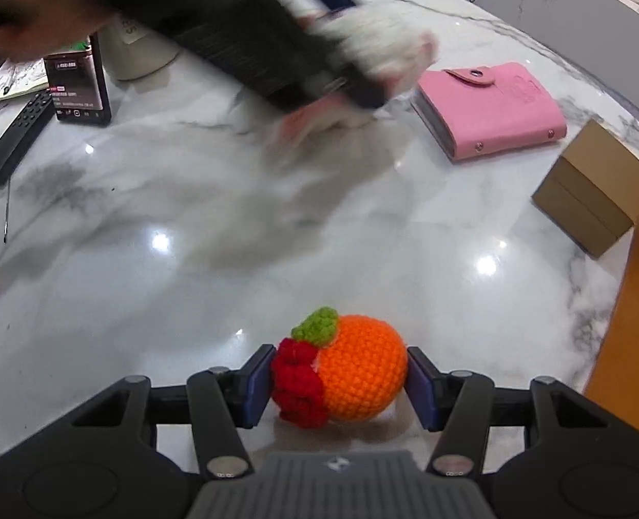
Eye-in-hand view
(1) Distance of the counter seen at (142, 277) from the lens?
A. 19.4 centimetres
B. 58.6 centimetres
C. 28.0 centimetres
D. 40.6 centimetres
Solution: A
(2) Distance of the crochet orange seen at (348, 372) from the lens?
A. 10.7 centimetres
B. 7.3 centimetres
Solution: A
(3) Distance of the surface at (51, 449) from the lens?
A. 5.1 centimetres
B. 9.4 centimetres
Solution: A
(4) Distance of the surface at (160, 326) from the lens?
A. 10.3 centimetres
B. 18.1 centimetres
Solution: B
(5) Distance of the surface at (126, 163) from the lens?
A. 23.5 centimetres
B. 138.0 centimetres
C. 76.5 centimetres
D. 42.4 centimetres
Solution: A
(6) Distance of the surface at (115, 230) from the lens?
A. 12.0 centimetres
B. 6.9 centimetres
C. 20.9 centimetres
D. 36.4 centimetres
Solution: C
